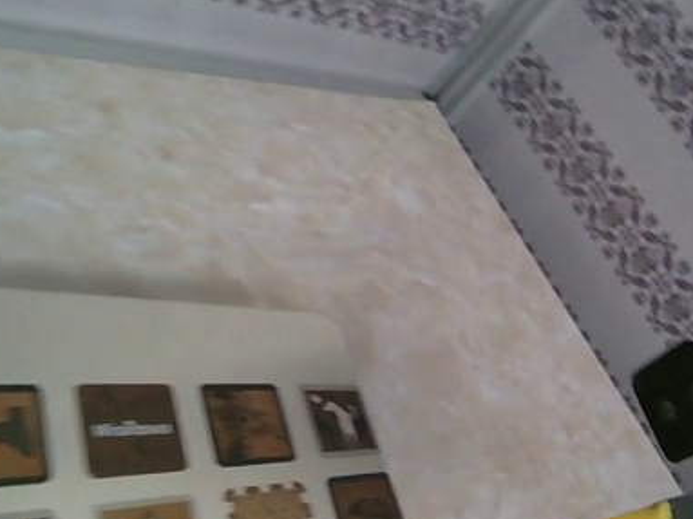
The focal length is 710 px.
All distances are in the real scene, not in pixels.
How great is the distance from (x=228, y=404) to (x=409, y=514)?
18.4cm

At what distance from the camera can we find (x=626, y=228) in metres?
0.726

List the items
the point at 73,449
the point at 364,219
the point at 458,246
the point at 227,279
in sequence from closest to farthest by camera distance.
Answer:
the point at 73,449 < the point at 227,279 < the point at 364,219 < the point at 458,246

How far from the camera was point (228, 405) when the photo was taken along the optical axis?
1.028 feet

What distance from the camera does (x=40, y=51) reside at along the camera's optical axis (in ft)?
1.715

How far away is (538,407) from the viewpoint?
58.2 centimetres

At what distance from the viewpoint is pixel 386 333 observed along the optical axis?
0.533 metres

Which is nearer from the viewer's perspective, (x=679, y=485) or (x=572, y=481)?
(x=572, y=481)

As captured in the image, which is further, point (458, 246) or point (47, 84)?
point (458, 246)

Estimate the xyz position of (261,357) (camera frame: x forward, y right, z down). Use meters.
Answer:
(0.340, -0.040, 0.047)

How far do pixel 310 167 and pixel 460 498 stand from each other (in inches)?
11.54

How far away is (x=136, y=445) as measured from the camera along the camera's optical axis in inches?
11.00

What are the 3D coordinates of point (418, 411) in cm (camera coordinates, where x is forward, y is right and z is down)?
(50.2, 5.2, 10.9)

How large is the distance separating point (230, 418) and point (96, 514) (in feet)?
0.231

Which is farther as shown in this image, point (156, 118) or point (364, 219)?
point (364, 219)

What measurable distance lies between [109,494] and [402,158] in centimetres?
49.3

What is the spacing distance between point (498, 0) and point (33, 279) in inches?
22.84

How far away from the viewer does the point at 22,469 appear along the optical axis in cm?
25.3

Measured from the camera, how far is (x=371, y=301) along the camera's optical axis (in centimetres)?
54.6

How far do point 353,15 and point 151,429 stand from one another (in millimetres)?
513

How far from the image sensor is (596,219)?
2.461ft

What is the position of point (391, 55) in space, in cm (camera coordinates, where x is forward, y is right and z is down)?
(77.3, 5.0, -21.3)

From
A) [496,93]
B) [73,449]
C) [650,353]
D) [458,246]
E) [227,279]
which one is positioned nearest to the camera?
[73,449]
